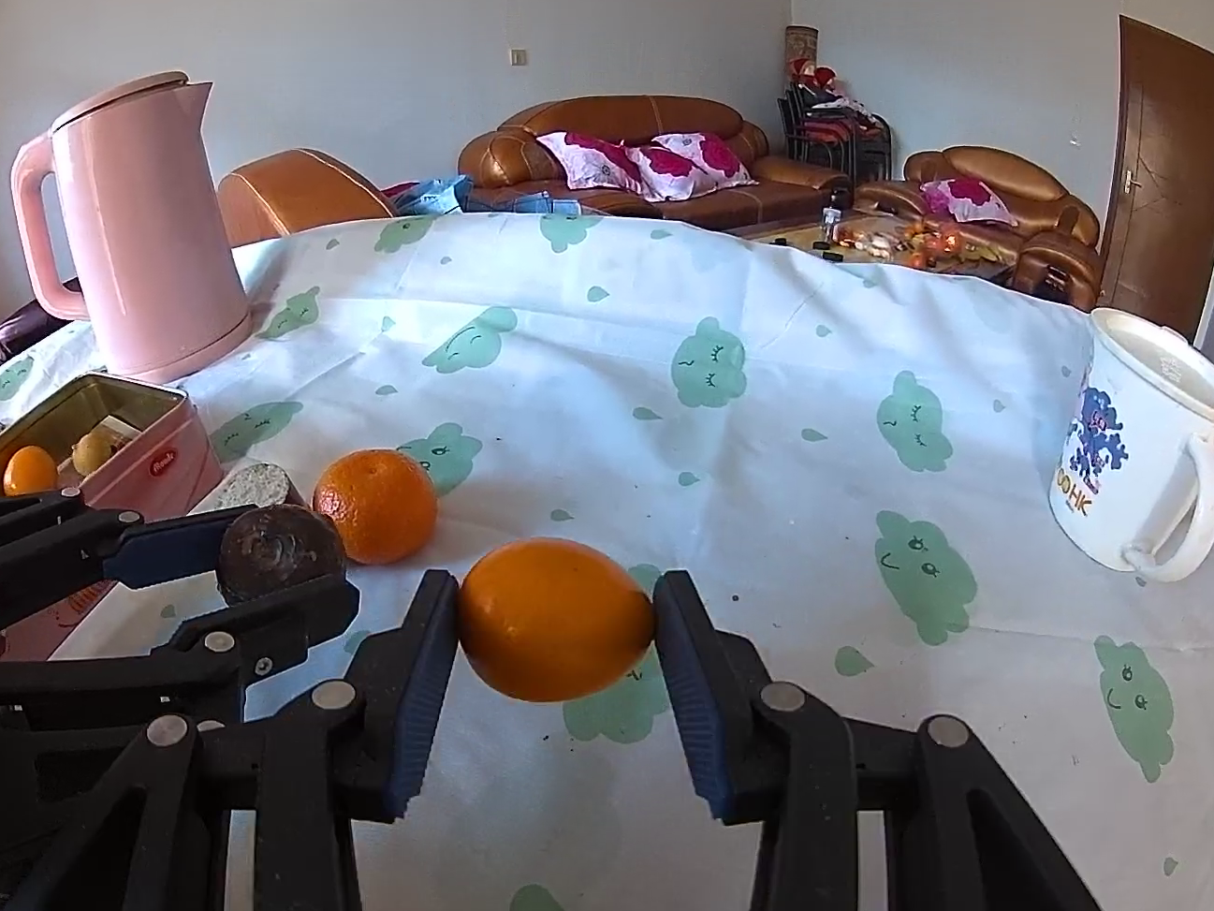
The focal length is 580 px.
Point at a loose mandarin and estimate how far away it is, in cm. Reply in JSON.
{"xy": [375, 506], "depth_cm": 19.7}
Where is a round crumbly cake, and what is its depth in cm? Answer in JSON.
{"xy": [256, 485], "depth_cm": 20.2}
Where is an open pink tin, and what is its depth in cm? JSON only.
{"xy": [157, 462], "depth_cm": 22.0}
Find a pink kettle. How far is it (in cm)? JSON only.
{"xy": [147, 242], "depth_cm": 31.9}
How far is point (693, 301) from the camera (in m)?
0.334
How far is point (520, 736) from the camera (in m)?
0.150
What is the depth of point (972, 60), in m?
2.388
